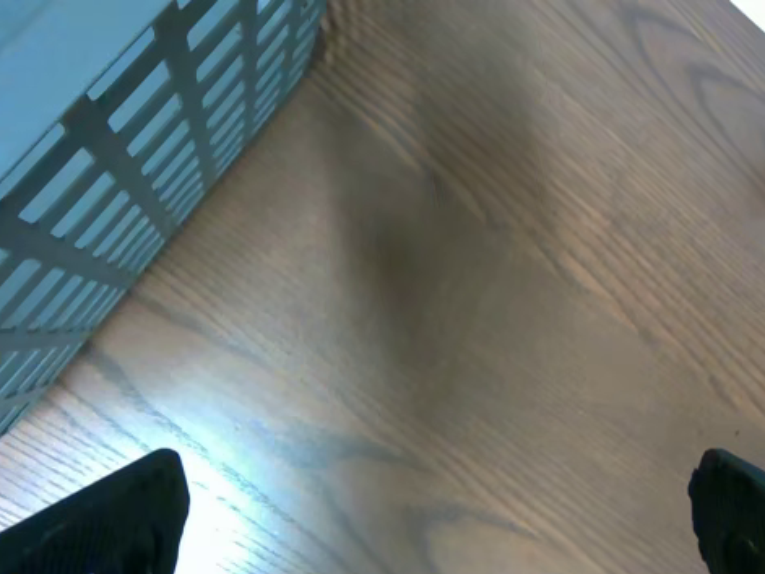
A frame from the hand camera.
The grey slatted basket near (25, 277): left or right of the hand?
left
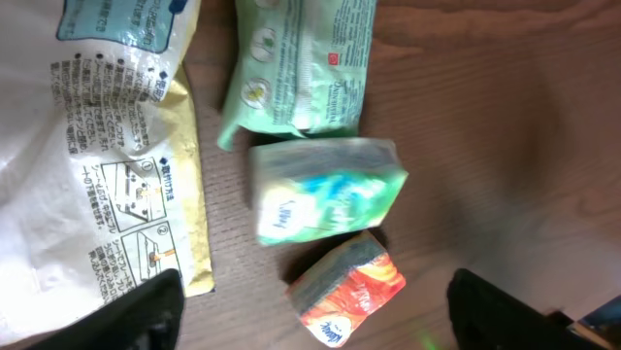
The orange foil packet near (350, 283): left or right of the hand?
right
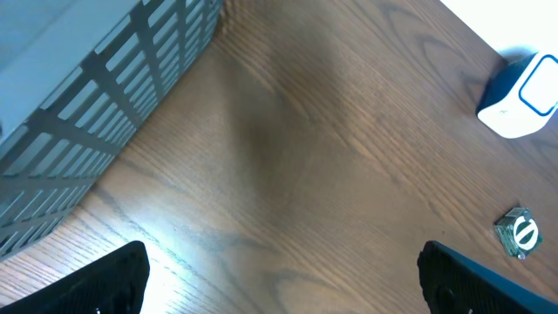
The grey slatted basket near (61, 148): left or right of the hand?
left
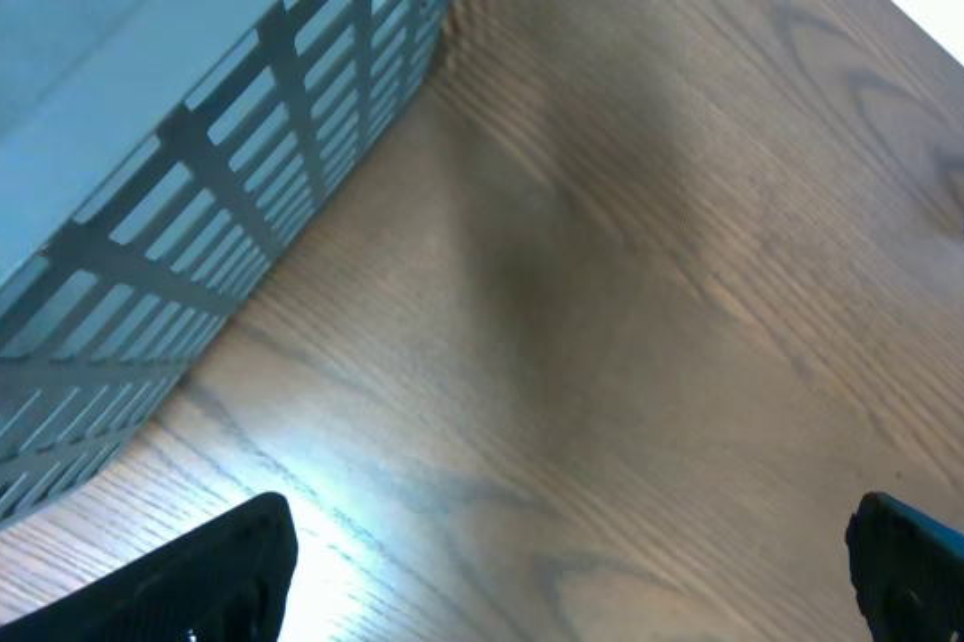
The grey slatted basket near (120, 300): left or right of the hand?
left
